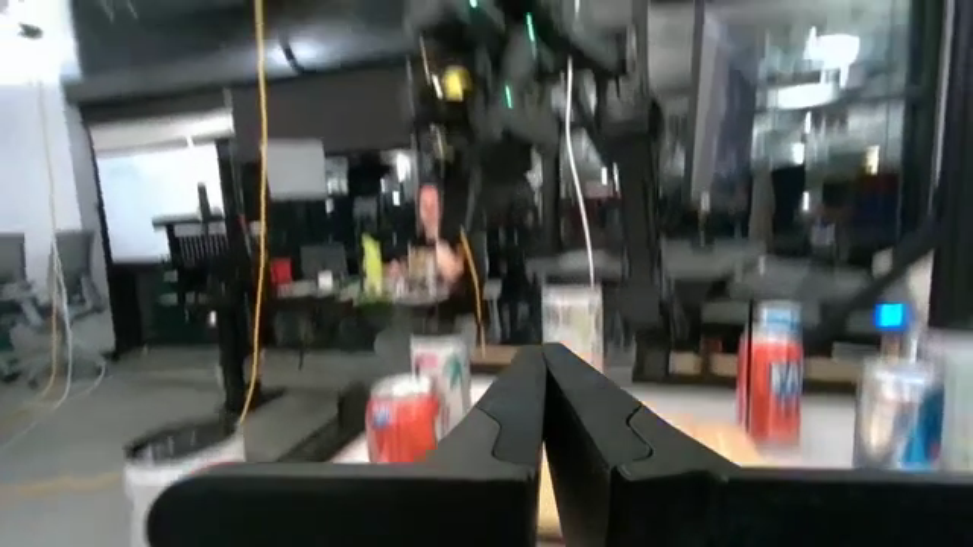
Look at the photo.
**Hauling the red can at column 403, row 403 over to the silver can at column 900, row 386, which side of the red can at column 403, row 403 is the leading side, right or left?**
Right.

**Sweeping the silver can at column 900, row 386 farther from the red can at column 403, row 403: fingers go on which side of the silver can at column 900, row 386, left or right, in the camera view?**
Left.

